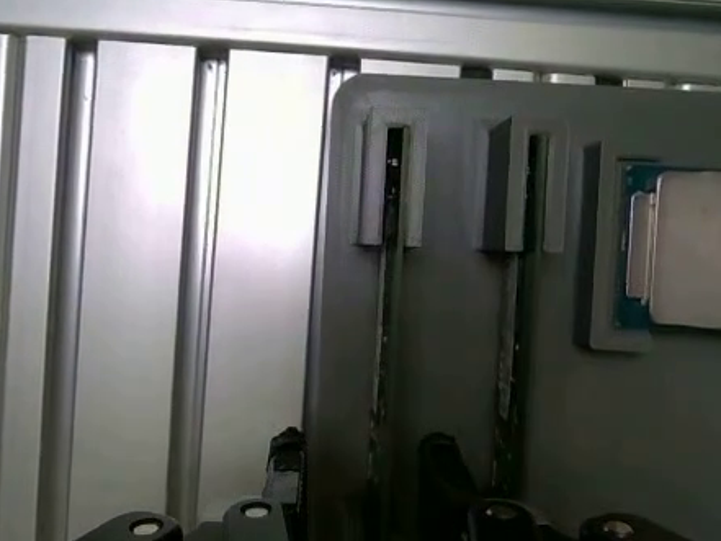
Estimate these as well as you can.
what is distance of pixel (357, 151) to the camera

0.178 meters

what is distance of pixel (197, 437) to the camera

0.193 meters

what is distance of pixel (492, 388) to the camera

0.186 meters

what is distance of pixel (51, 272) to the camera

0.187 meters

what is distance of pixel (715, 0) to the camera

0.199 meters

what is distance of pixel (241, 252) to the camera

0.191 meters

